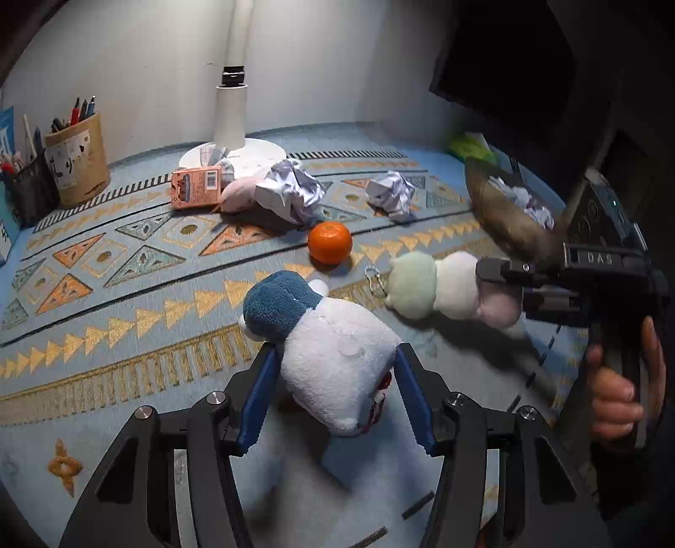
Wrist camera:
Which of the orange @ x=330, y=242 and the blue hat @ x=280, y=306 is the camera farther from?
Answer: I'd go with the orange.
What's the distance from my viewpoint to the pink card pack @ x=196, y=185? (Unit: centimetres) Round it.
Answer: 23 centimeters.
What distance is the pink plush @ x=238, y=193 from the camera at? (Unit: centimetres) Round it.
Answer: Close to 22 centimeters.
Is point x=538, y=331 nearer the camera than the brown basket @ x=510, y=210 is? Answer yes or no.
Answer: yes
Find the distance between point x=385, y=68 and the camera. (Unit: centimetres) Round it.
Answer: Approximately 40 centimeters.
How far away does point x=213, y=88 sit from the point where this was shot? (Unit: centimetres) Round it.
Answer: 30 centimeters from the camera.
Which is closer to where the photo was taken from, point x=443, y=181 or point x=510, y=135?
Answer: Point x=443, y=181, I think.
